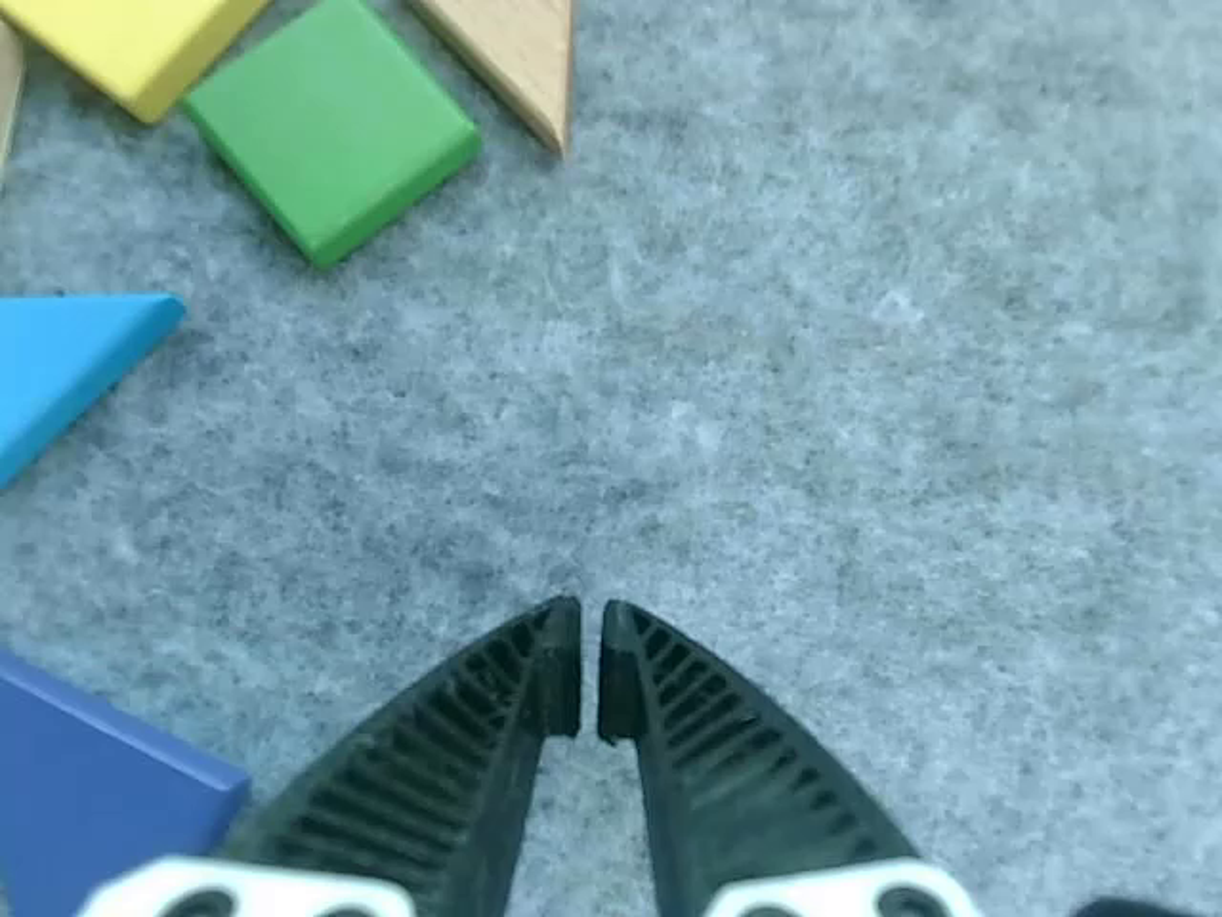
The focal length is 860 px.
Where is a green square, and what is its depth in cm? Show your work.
Pixel: (329, 119)
Edges: (268, 39), (401, 211)
Apparent size = sqrt((401 - 268)**2 + (211 - 39)**2) = 217 px
Actual size ~ 3.6 cm
Depth = focal length * actual size / apparent size = 860 * 3.6 / 217 = 14.3 cm
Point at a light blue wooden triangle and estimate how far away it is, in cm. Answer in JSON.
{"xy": [65, 344], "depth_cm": 13.0}
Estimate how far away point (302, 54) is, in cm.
14.2
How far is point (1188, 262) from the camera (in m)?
0.153
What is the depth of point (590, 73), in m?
0.154
